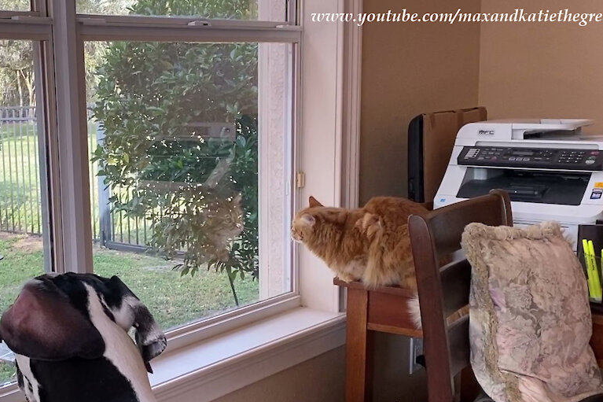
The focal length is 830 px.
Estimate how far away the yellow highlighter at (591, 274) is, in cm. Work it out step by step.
Endpoints: (589, 239), (599, 302)
True size ≈ 14.4 cm
Size in the image = √((599 - 589)² + (302 - 239)²) = 64 px
Depth = focal length × true size / size in the image = 830 × 14.4 / 64 = 186.8 cm
